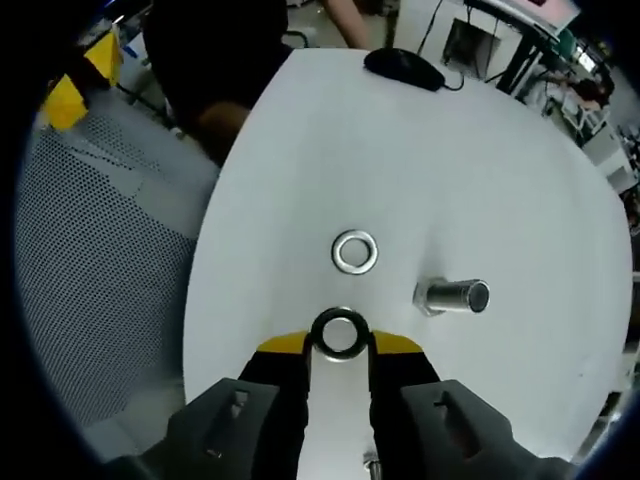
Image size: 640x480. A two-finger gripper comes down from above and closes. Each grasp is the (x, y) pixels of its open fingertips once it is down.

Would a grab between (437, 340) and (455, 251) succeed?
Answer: Yes

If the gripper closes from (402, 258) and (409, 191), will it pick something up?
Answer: No

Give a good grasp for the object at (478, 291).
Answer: [[447, 342], [457, 250]]

